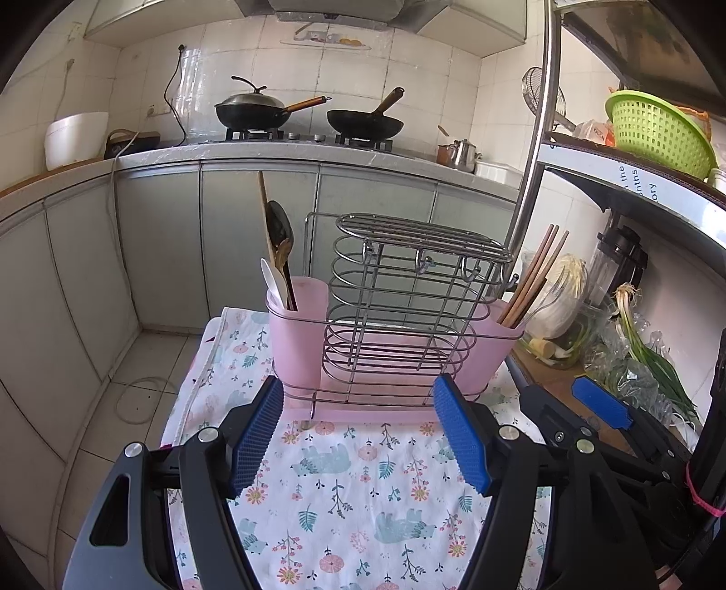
<question>Of point column 526, row 344 and point column 266, row 96, is the latter farther from the camera?</question>
<answer>yep</answer>
<question>How much distance separates the camera from point column 551, row 133? Use a full sentence.</question>
<answer>Relative to the camera, point column 551, row 133 sits at a depth of 33.8 cm.</answer>
<question>Which is the far one, point column 509, row 215 or point column 512, row 409? Use a full sentence.</question>
<answer>Between point column 509, row 215 and point column 512, row 409, the more distant from the lens is point column 509, row 215.</answer>
<question>How far does point column 591, row 245 lie from the point of view of this shot? Use a full sentence.</question>
<answer>The distance between the lens and point column 591, row 245 is 61.0 cm.</answer>
<question>Work out how far point column 370, row 158 is from the camera's viewpoint. Use a full sentence.</question>
<answer>Point column 370, row 158 sits 77.1 cm from the camera.</answer>
<question>Taking depth into account, what's the distance between point column 512, row 409 and point column 370, row 158? Use a full sentence.</question>
<answer>The straight-line distance between point column 512, row 409 and point column 370, row 158 is 76.5 cm.</answer>
